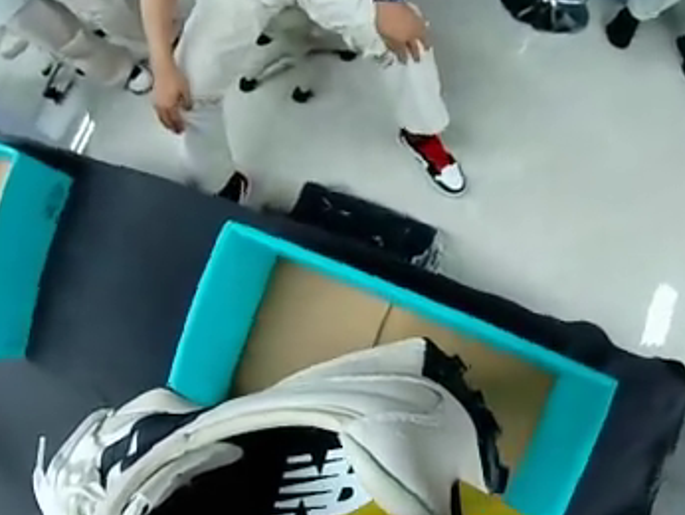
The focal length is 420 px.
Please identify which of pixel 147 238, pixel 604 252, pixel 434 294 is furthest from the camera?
pixel 604 252

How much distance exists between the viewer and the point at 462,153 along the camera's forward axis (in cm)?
129.3

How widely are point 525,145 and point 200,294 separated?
1238 mm

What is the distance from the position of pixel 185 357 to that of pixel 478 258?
1.035 meters

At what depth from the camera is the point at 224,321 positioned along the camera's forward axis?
410 mm

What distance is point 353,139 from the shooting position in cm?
135.0

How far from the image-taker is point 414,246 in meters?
1.127

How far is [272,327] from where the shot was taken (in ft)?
1.560

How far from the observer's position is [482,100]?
1325 millimetres

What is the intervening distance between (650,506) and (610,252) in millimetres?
998

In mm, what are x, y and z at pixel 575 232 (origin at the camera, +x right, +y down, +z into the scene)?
(736, -102, 1190)

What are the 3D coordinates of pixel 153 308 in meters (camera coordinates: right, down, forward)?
(-0.256, 0.056, 0.515)

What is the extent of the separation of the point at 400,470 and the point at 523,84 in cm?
153.7

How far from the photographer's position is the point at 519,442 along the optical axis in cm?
40.9

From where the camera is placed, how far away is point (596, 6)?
4.454ft

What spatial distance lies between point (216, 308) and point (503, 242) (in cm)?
104.0

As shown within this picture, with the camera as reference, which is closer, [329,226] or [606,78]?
[329,226]

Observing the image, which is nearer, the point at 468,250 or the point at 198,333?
the point at 198,333

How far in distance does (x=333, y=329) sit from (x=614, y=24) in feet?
5.729

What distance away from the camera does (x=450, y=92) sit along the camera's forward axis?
4.418 feet

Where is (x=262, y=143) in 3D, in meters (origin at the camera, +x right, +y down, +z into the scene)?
(-0.288, -0.397, 1.398)

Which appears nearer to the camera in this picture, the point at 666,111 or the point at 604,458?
the point at 604,458

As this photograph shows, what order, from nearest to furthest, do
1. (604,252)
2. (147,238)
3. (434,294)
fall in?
(434,294) → (147,238) → (604,252)
